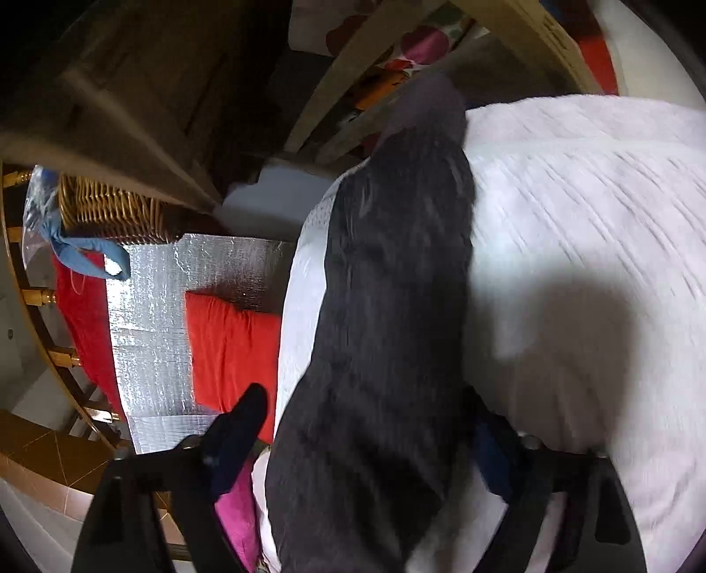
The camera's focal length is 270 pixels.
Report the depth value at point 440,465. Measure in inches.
3.6 inches
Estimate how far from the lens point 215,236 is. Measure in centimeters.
70.4 centimeters
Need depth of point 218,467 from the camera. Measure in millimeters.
64 millimeters
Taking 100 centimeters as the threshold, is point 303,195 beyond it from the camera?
Nope
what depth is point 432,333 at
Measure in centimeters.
11.0 centimeters
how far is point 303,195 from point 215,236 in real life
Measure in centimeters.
30.6 centimeters
